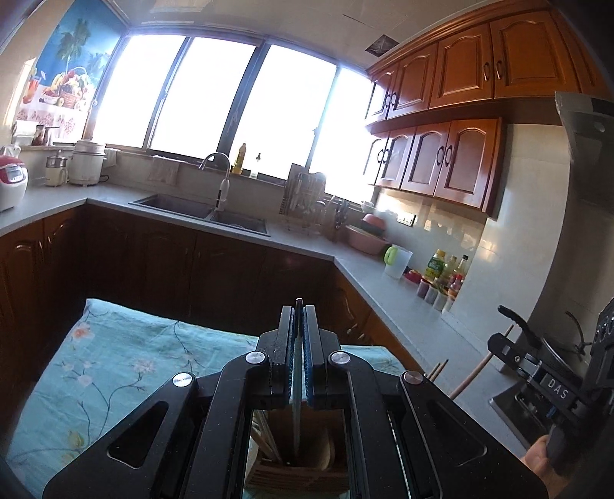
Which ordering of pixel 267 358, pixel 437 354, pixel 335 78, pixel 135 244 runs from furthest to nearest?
pixel 335 78 > pixel 135 244 > pixel 437 354 > pixel 267 358

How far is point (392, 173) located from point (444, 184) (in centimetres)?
48.2

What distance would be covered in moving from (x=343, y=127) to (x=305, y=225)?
93.9 cm

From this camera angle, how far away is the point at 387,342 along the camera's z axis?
2.266ft

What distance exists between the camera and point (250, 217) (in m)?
1.517

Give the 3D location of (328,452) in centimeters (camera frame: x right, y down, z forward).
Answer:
(3.3, 19.8, 17.0)

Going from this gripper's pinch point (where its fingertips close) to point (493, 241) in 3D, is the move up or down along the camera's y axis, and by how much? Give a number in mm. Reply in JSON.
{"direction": "up", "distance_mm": 74}

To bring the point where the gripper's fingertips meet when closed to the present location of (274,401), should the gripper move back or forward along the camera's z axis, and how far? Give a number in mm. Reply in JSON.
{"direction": "back", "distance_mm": 65}

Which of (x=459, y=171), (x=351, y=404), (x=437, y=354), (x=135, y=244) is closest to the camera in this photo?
(x=351, y=404)

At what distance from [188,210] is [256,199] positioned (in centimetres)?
47.3

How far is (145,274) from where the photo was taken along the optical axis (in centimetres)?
109.2

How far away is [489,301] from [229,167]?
1552 millimetres

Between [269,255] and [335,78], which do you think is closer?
[269,255]

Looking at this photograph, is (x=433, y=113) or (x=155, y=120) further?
(x=155, y=120)

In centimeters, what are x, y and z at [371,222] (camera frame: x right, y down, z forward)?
(53.7, -21.3, 161.7)

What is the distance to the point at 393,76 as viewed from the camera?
3.945 feet

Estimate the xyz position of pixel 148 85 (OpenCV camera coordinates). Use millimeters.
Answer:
(-1211, -1370, 1305)

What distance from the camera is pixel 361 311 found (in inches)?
35.02

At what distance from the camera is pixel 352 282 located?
1.004 meters

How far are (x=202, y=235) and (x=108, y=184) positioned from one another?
103.1 centimetres

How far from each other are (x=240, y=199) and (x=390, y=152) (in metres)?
1.061

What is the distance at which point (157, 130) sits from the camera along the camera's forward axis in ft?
4.857

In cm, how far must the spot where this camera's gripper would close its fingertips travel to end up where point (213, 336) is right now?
41.3

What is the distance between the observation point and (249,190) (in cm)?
156.5

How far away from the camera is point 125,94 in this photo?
127.0cm

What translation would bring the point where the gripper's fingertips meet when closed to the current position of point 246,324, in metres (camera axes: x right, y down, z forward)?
(-0.281, 0.375, 1.158)

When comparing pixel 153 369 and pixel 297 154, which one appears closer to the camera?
pixel 153 369
